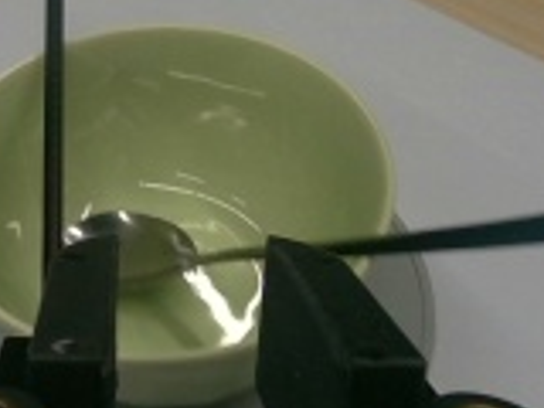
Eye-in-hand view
Between pixel (154, 151) and pixel (464, 5), which is further from where the shot was taken? Format: JSON
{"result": "pixel (464, 5)"}

Depth to pixel (52, 52), please. Give it in centimeters. Format: JSON
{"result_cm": 22.3}

Give me the range from the camera to pixel (202, 205). Give it in centimeters. Format: JSON
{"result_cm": 25.5}

Estimate how far from the lens pixel (35, 117) is. Give it in centimeters. Format: JSON
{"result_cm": 22.5}

How far would I have to move to get from pixel (154, 151) to pixel (202, 205) in a straight line in centimeters? Format: JSON
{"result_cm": 2.5}

At what distance from the camera does pixel (399, 15) appear in centimeters? Format: JSON
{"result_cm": 37.6}

I'd like to know the distance between pixel (52, 52) and pixel (399, 15). Give it in centimeters. Format: JSON
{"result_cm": 20.2}

In this picture, how far from the camera is pixel (392, 117) in centimeters? Format: JSON
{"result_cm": 32.5}

